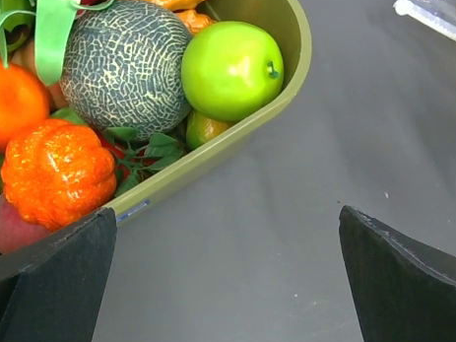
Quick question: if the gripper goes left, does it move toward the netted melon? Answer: yes
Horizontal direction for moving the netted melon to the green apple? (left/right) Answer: right
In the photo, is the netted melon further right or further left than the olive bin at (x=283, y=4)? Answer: left
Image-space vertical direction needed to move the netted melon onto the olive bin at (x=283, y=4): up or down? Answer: up
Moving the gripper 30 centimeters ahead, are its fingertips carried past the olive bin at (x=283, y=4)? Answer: yes
